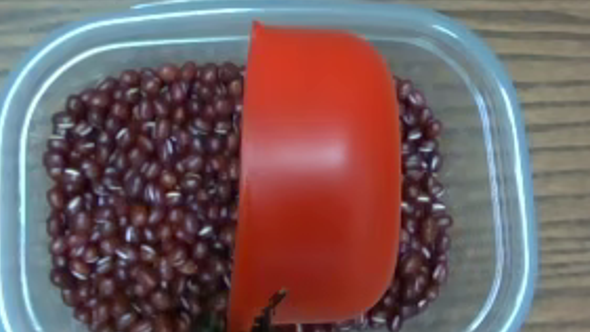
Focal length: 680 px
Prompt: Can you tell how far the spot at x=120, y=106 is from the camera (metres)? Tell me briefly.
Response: Maybe 0.218 m.

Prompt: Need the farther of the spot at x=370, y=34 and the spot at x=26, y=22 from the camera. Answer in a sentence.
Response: The spot at x=26, y=22 sits farther back.

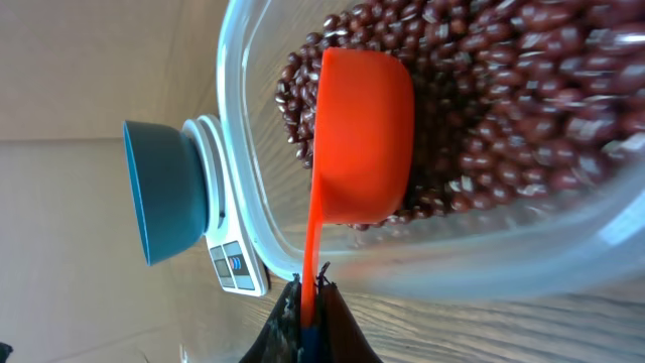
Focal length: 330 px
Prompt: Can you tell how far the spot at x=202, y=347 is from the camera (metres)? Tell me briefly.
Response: Maybe 0.758 m.

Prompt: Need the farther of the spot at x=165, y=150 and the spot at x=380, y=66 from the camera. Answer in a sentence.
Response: The spot at x=165, y=150 sits farther back.

